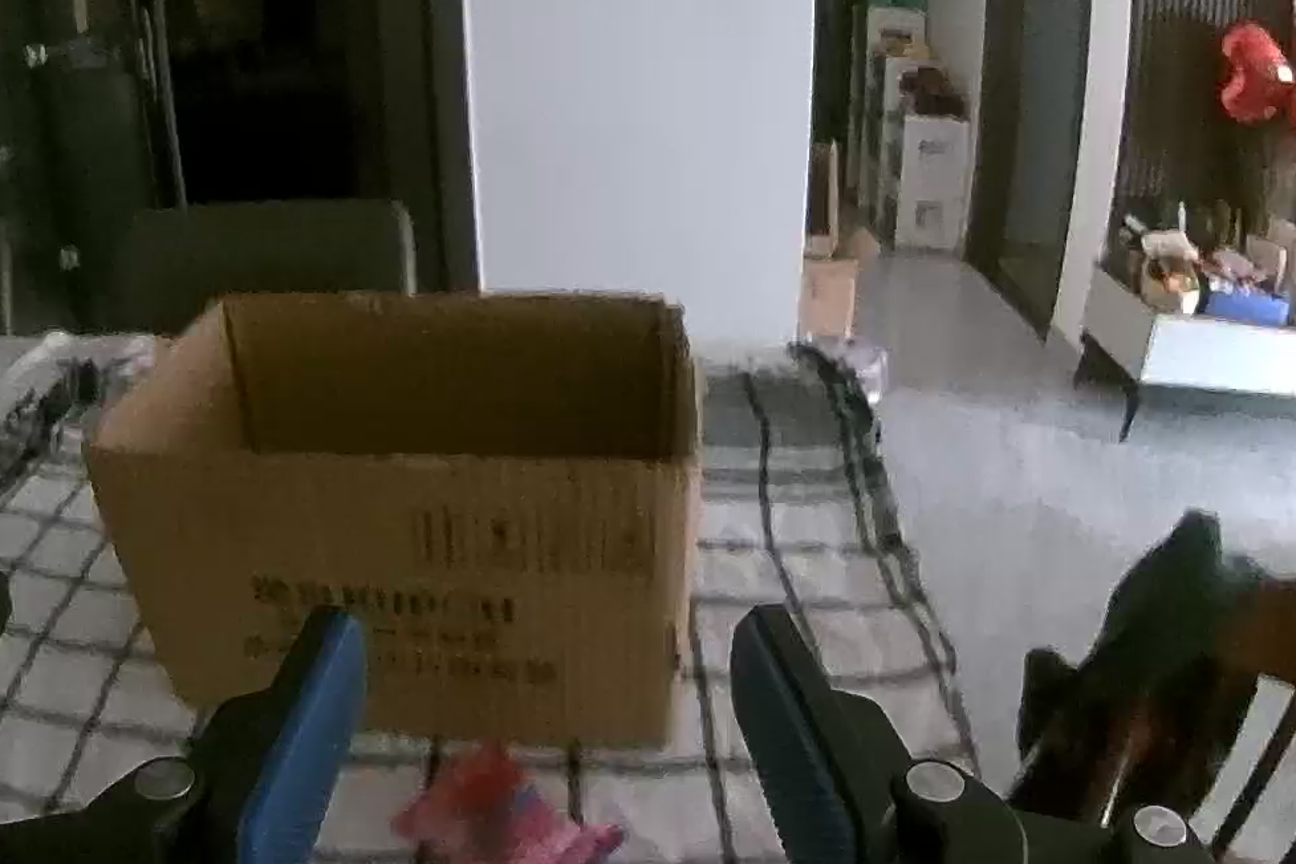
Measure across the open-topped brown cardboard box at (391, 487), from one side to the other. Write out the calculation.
True size: about 20.5 cm
Edge pixels: (391, 293), (391, 733)
Size in pixels = 733 - 293 = 440 px
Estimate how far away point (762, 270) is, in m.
1.447
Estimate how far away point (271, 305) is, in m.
0.396
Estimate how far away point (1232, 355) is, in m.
1.662
